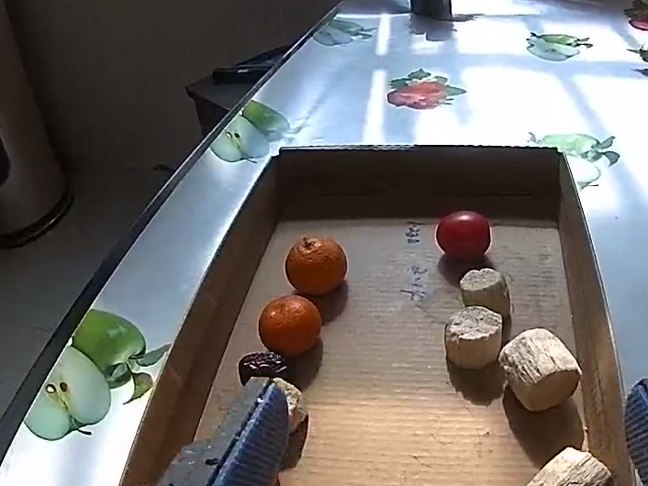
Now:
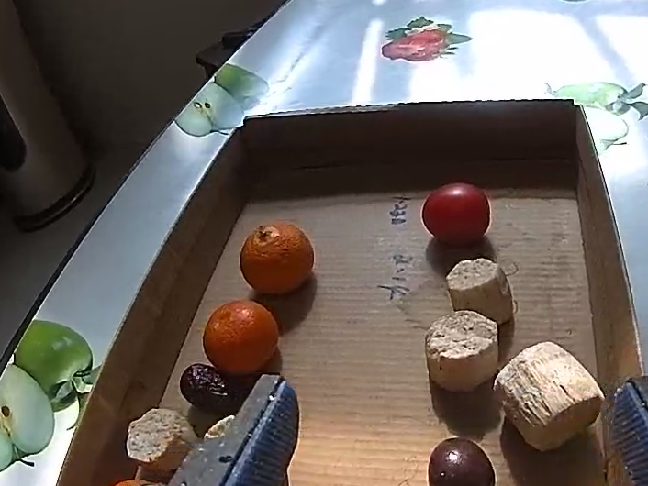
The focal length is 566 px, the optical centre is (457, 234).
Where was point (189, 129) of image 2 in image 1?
[223, 155]
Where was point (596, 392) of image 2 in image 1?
[576, 367]
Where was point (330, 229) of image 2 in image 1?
[355, 245]
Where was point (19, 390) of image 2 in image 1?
[77, 369]
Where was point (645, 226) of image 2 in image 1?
[614, 251]
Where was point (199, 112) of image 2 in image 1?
[230, 141]
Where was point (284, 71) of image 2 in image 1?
[304, 110]
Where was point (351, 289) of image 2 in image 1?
[377, 292]
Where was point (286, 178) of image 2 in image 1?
[313, 202]
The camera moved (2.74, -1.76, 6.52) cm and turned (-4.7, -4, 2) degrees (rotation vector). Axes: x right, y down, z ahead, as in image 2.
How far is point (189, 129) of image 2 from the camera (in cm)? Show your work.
In image 1: (223, 155)
Lens distortion: too large to triangulate
Estimated depth ≈ 35.5 cm
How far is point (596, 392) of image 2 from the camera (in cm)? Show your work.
In image 1: (576, 367)
Lens distortion: too large to triangulate
Estimated depth ≈ 18.5 cm
